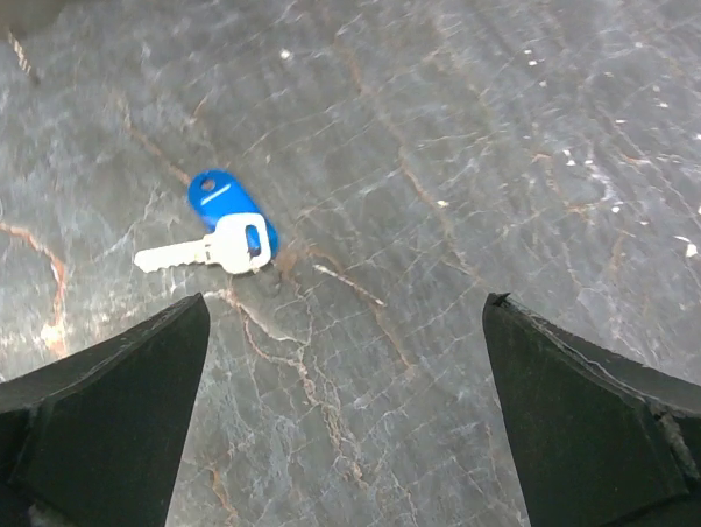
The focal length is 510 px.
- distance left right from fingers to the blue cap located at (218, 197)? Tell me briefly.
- Estimate: 5.4cm left.
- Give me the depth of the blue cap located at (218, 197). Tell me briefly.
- Roughly 21.3cm from the viewpoint.
